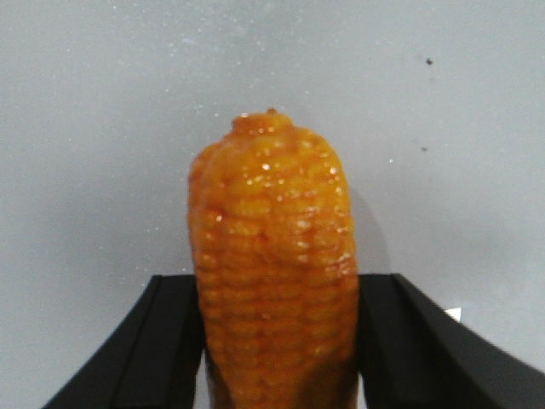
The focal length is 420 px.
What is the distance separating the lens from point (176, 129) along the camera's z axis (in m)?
0.143

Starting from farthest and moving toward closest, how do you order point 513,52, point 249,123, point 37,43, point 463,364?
point 37,43
point 513,52
point 249,123
point 463,364

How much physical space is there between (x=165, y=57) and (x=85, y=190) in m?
0.054

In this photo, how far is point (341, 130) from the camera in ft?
0.445

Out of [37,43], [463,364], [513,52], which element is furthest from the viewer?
[37,43]

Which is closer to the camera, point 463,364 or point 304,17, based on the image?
point 463,364

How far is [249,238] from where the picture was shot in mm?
88

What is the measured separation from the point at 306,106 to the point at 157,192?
0.194 ft

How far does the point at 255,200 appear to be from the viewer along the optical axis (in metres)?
0.088

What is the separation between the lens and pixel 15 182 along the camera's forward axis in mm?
153

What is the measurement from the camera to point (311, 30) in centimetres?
13.5

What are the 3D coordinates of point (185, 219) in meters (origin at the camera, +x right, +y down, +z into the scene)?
(-0.029, 0.009, 0.145)

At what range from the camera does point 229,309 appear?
92mm

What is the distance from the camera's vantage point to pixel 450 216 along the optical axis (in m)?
0.133

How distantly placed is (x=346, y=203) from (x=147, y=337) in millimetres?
51

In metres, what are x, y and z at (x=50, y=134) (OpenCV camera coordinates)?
(-0.077, -0.021, 0.149)

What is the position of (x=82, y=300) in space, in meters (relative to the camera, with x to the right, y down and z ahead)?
(-0.068, 0.038, 0.153)

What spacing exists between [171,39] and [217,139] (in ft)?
0.120

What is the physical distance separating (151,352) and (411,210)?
90mm

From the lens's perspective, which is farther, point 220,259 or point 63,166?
point 63,166

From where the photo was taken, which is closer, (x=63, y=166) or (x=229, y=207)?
(x=229, y=207)

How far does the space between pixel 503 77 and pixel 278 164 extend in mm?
85

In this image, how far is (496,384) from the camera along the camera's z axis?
0.068 m
